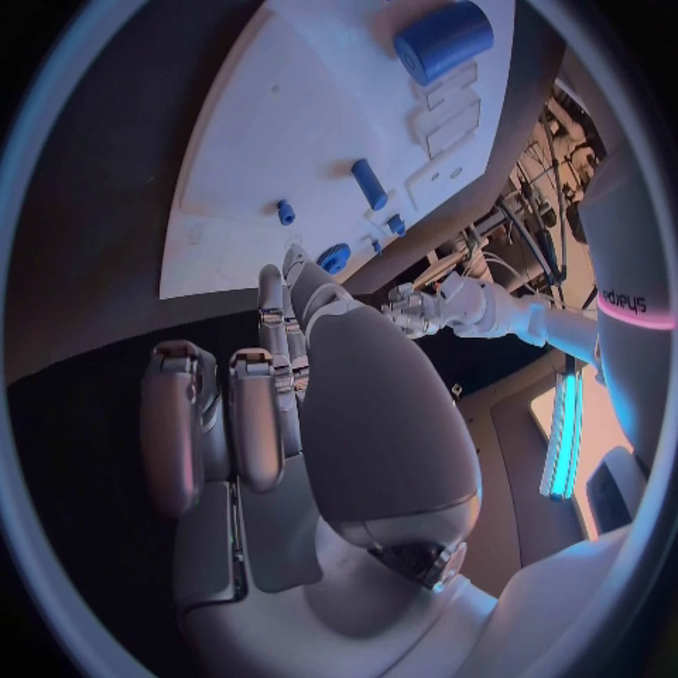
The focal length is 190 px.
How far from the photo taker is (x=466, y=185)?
0.956 feet

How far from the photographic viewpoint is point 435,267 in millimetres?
1496

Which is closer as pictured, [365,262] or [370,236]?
[370,236]

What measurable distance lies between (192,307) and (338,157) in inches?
9.34

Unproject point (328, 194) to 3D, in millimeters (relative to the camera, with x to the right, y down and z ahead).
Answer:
(-6, -118, 175)

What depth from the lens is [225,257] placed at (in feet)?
0.591

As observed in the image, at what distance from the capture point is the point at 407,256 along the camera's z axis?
1.911ft

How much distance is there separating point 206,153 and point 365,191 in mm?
122

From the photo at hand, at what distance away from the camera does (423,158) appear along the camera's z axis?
178mm

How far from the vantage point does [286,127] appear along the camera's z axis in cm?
9.4

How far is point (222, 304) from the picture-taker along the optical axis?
26.9 centimetres

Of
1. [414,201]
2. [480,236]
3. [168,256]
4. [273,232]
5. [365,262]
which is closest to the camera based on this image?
[168,256]

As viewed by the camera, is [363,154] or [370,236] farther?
[370,236]

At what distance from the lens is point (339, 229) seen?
0.811ft

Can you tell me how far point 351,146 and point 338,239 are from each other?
14.1cm

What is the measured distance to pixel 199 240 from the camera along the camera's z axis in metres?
0.137

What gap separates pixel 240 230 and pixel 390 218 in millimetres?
222

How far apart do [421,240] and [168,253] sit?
58.2cm

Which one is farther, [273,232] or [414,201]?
[414,201]

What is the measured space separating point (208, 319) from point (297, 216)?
0.708 feet

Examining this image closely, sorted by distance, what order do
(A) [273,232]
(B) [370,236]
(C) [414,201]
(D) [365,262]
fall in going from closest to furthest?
(A) [273,232] → (C) [414,201] → (B) [370,236] → (D) [365,262]

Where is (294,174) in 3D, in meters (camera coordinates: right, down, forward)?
(-0.032, -0.108, 0.133)

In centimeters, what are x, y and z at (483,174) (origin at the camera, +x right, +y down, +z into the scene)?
(31.3, -27.4, 26.7)
